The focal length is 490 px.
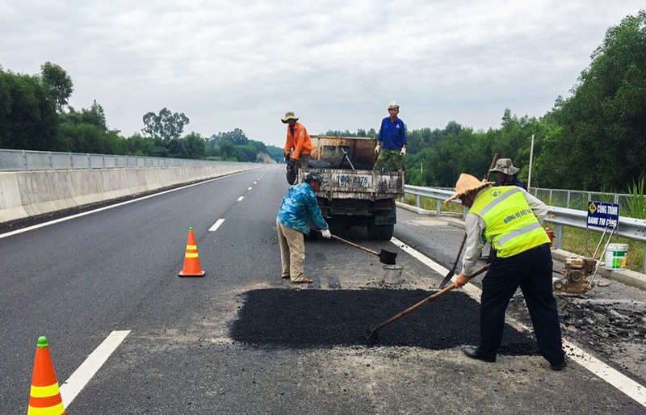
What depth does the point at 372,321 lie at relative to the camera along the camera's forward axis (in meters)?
4.79

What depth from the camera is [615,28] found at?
30.2 metres

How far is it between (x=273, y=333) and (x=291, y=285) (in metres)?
1.71

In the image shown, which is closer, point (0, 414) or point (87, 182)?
point (0, 414)

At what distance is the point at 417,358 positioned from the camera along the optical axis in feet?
13.0

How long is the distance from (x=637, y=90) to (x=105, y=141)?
236 feet

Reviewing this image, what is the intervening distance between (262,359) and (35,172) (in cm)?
1051

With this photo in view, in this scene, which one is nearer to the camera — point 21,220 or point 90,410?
point 90,410

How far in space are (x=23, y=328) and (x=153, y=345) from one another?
1.34m

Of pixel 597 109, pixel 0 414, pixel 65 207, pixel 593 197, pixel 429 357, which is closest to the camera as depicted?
pixel 0 414

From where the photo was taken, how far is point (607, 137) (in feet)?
99.7

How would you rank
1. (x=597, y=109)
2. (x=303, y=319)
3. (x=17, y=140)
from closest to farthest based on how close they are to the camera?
(x=303, y=319) < (x=597, y=109) < (x=17, y=140)

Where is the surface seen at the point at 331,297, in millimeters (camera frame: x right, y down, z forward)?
(98, 1039, 5609)

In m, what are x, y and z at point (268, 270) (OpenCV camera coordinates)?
(-0.78, 0.91, 7.00)

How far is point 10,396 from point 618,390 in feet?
13.6

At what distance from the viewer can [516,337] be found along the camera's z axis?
4.46m

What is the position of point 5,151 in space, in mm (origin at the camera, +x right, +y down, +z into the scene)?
(-7714, -1362, 11797)

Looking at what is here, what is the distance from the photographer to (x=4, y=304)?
5.11 m

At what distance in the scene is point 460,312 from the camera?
5172mm

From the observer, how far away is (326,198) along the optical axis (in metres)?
9.23

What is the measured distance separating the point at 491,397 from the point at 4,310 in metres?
4.68

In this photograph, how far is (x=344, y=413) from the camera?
10.1 feet
